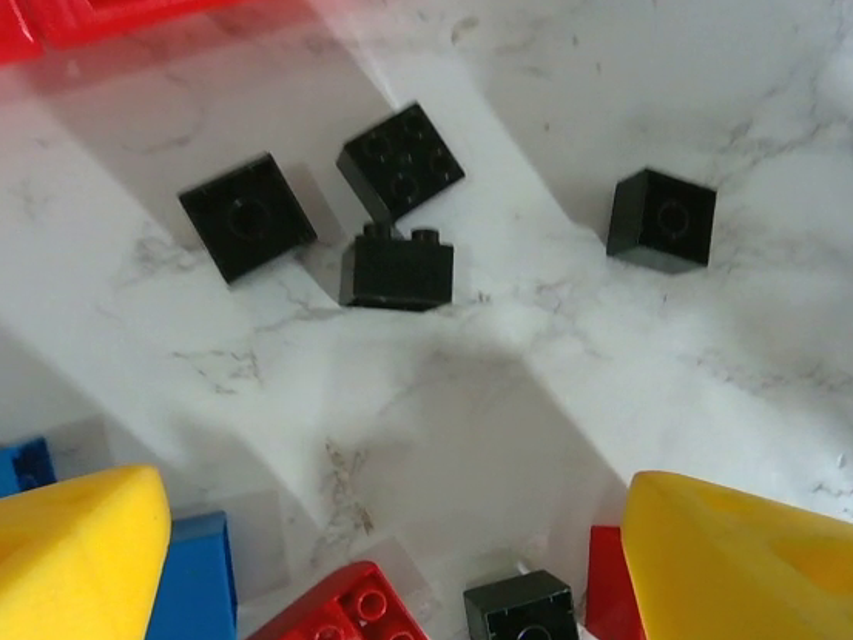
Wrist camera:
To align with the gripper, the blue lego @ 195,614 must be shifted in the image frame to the right.
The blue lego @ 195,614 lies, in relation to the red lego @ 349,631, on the left side of it in the image.
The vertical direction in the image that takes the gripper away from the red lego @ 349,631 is up.
